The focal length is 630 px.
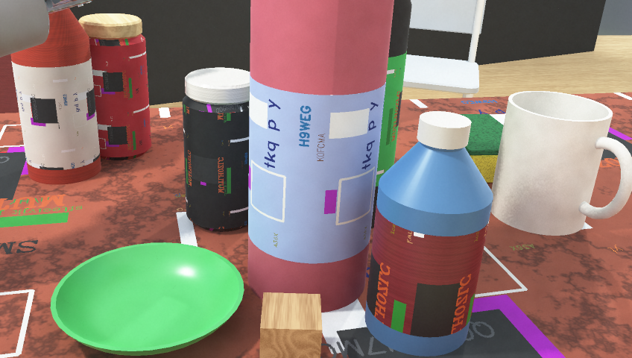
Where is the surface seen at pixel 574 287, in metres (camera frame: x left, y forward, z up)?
(-0.197, 0.479, -0.082)

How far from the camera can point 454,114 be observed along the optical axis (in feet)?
1.24

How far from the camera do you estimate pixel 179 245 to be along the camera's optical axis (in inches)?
18.06

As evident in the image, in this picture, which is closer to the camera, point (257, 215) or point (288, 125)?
point (288, 125)

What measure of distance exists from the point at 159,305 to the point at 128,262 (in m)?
0.05

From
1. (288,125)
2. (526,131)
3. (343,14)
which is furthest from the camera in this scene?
(526,131)

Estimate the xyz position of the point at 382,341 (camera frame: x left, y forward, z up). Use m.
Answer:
(-0.043, 0.406, -0.105)

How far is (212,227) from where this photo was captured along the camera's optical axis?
0.52 m

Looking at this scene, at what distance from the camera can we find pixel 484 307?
0.45 meters

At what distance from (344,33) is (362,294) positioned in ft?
0.64

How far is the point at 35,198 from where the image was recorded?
0.56 m

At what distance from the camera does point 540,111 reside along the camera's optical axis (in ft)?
1.94

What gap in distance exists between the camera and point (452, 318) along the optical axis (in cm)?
38.9

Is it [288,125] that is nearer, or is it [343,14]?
[343,14]

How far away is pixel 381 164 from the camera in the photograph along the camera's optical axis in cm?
52.5

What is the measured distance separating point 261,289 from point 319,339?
8.9cm

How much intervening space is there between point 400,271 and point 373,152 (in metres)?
0.08

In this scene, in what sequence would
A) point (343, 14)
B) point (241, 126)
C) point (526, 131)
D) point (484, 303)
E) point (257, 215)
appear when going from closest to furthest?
point (343, 14)
point (257, 215)
point (484, 303)
point (241, 126)
point (526, 131)

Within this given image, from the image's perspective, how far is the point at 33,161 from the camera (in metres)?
0.59

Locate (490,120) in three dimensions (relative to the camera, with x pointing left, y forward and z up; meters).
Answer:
(-0.199, 0.716, 0.067)

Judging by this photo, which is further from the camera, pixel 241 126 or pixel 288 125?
pixel 241 126

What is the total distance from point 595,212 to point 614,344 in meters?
0.15

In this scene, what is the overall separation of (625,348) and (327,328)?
0.20 meters
